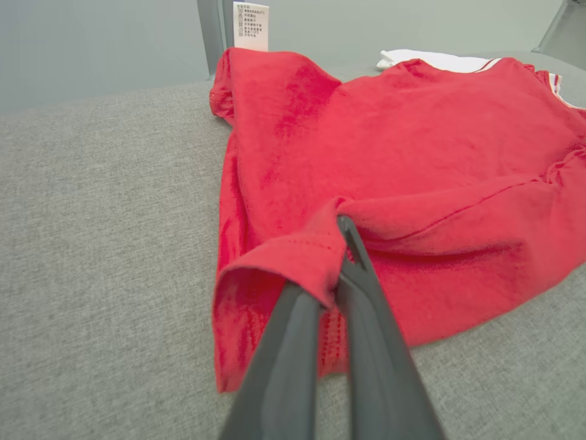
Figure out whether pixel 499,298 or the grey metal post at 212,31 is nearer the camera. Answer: Pixel 499,298.
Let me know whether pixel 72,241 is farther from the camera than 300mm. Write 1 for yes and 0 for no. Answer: 0
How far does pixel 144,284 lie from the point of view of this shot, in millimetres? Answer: Roughly 146mm.
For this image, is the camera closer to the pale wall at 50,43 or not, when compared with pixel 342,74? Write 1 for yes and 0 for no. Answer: 0
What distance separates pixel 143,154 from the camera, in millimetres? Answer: Roughly 207mm.
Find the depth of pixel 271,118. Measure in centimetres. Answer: Roughly 20.7cm.
